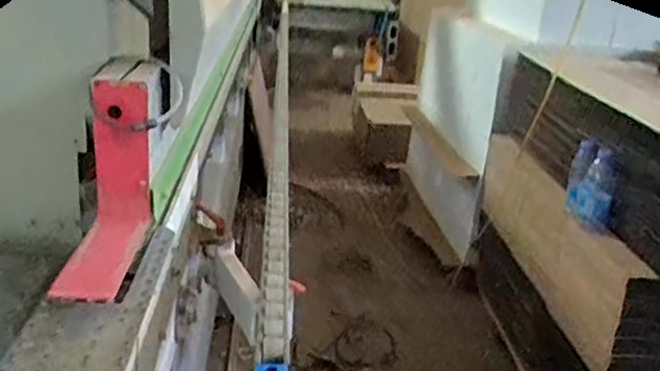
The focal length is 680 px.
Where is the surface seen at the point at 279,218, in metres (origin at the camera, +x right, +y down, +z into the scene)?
(-0.095, 0.062, 1.282)

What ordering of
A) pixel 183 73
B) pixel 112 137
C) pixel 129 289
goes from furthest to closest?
pixel 183 73, pixel 112 137, pixel 129 289

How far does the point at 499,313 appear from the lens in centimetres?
260.7

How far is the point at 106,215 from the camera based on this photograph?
3.656 ft

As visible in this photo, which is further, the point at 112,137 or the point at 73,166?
the point at 73,166

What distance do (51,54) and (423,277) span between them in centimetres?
190.9

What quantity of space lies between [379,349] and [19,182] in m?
1.914

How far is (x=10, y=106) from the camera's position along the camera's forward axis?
1.276 m

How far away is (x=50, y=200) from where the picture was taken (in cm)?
130.1

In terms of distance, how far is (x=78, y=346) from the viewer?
2.670ft

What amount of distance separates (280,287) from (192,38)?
0.488m

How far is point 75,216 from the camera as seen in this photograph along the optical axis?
130.0cm

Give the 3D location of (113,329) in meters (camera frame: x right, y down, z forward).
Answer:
(-0.273, 0.182, 0.860)

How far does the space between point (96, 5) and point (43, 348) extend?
0.647 meters

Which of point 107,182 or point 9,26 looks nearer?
point 107,182

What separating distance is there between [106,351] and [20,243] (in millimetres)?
609

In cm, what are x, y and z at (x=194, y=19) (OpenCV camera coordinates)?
(-24.0, -29.3, 120.3)

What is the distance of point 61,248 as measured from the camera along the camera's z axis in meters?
1.308

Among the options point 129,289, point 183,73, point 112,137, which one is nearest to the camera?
point 129,289

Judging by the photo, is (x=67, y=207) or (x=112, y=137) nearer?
(x=112, y=137)

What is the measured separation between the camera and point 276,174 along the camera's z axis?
154.2 cm

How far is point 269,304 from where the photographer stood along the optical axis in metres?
0.960

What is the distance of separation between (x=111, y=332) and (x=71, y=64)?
0.602 meters
